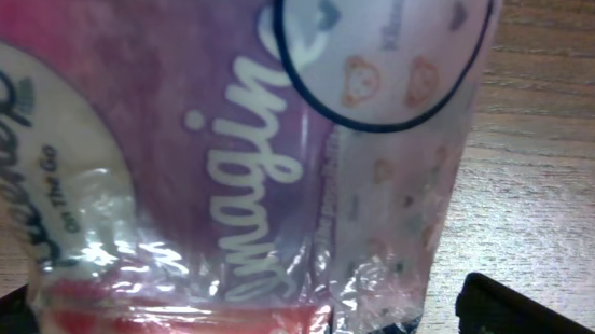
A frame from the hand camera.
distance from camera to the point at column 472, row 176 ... 12.5 centimetres.
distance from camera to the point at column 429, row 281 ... 14.4 centimetres.
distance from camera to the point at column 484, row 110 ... 11.5 centimetres.
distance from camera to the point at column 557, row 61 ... 11.0 centimetres.
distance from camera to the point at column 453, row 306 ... 15.1 centimetres.
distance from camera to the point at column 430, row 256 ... 13.8 centimetres.
